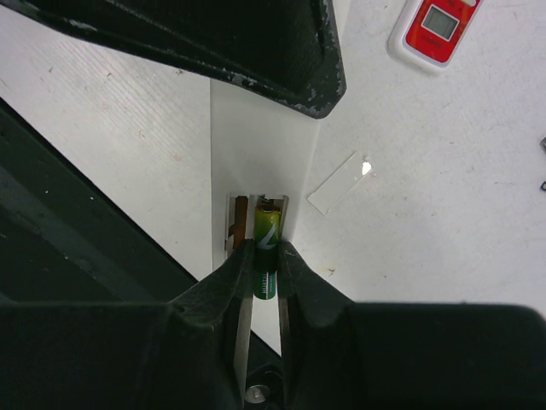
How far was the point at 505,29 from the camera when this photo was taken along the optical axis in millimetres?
273

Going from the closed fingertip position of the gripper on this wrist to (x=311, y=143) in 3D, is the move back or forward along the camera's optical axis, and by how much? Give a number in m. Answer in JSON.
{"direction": "back", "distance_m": 0.041}

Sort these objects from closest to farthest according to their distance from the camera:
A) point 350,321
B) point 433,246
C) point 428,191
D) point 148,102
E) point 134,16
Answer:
point 350,321 < point 134,16 < point 148,102 < point 428,191 < point 433,246

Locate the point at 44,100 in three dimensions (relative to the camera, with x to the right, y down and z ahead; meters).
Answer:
(-0.169, -0.077, 0.247)

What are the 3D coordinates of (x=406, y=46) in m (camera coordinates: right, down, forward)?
(0.102, -0.119, 0.252)

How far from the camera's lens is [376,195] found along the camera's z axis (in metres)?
0.316

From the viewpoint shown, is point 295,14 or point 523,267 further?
point 523,267

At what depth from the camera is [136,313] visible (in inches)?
1.30

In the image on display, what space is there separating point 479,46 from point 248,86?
279 mm

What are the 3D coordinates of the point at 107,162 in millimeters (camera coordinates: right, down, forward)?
(-133, -33, 271)

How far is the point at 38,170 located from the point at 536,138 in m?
0.442

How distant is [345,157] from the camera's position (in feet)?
0.976

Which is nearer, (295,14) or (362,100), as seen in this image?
(295,14)

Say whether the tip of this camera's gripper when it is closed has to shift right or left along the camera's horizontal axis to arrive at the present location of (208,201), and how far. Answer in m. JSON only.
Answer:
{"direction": "left", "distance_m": 0.052}

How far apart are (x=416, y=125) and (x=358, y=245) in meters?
0.124

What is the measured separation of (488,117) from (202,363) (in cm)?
33.9

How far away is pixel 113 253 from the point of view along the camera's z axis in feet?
0.989

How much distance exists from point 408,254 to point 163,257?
24.5 cm

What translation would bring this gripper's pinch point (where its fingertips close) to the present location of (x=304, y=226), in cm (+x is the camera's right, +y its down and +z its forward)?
(3.4, 0.3, 16.9)

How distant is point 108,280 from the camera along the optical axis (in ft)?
1.019

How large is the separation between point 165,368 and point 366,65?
0.279m

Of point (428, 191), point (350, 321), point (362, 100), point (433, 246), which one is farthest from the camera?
point (433, 246)

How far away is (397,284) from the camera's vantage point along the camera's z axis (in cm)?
36.2

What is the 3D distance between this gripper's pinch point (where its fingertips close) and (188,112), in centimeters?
15.9

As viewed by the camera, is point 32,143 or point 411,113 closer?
point 32,143

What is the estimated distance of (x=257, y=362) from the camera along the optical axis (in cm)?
37.9

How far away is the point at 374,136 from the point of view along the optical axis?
0.961 ft
